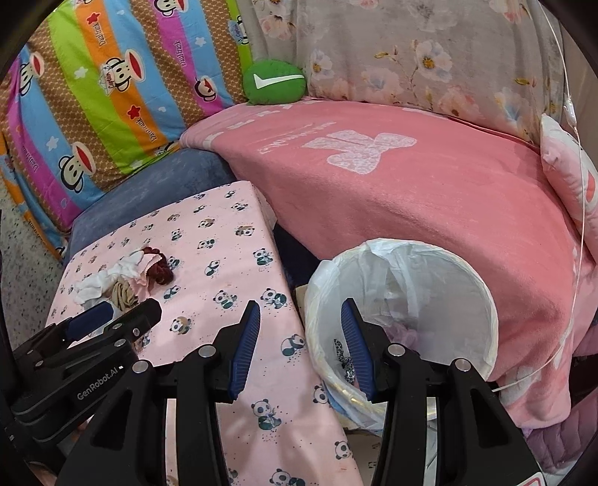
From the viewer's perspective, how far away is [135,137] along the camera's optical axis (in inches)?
29.77

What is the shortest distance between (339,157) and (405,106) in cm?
64.6

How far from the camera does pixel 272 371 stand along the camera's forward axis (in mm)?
229

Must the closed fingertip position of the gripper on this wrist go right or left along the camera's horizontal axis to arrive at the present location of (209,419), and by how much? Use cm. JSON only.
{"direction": "left", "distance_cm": 2.7}

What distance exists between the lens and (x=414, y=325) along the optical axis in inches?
15.64

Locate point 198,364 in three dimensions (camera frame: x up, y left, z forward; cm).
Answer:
(-4.0, 3.6, 7.0)

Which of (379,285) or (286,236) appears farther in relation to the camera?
(286,236)

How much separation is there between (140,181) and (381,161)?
3.025 feet

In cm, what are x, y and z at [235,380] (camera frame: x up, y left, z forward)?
(-4.5, 2.3, 7.1)

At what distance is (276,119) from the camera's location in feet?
2.575

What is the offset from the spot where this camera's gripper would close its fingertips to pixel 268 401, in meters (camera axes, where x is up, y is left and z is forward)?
(-0.120, 0.035, 0.076)

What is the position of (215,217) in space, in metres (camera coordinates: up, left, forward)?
(0.070, 0.175, 0.451)

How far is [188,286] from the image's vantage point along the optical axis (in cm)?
33.1

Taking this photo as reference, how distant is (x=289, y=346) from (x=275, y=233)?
0.478 meters

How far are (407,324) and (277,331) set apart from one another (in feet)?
0.920

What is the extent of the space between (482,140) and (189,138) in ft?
3.877

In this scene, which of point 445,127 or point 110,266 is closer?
point 110,266

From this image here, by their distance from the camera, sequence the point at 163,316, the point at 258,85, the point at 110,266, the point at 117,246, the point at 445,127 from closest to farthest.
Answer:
the point at 163,316, the point at 110,266, the point at 117,246, the point at 445,127, the point at 258,85

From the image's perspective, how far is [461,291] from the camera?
28.1 centimetres

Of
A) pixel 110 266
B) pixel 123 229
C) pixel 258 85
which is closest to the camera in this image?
pixel 110 266

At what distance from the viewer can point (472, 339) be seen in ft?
0.793

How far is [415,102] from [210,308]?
101.7 centimetres

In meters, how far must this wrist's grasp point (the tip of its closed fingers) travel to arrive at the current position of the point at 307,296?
0.149

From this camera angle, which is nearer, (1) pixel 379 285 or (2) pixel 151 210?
(1) pixel 379 285

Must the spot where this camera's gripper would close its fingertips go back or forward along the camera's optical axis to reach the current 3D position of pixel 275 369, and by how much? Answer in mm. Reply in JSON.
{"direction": "forward", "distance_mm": 101}

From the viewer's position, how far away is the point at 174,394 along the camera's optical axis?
0.209ft

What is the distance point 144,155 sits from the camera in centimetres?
85.0
